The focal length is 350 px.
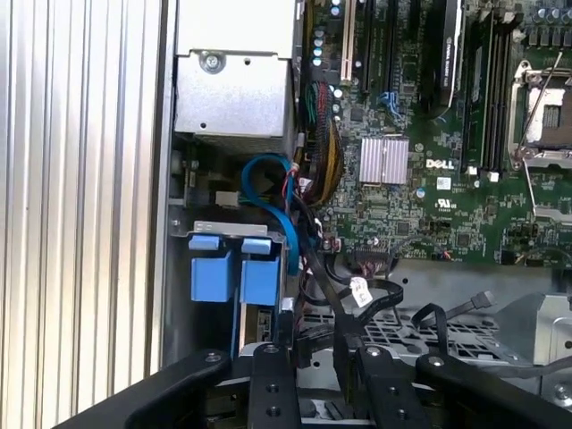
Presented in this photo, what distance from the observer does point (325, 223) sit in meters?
0.341

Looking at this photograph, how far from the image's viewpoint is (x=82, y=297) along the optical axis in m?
0.384

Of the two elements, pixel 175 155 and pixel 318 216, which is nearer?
pixel 175 155

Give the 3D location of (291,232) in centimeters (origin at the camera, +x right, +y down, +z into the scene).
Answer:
(0.3, 1.0, 25.1)

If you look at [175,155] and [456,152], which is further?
[456,152]

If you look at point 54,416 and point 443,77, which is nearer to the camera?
point 443,77

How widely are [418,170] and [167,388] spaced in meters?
0.303

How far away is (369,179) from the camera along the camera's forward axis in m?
0.329

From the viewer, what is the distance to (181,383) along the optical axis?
92 millimetres

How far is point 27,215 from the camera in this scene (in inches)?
15.05

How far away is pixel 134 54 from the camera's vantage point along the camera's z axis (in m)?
0.373

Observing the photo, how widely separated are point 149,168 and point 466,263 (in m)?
0.339

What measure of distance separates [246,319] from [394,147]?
0.209 m

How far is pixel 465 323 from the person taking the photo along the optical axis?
0.346 m

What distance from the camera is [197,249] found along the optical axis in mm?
206

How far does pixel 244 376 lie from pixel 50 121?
0.395m

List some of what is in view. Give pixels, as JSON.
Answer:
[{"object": "limp black wire", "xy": [335, 308]}]

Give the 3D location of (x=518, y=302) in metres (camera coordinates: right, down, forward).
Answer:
(0.186, 0.067, 0.280)
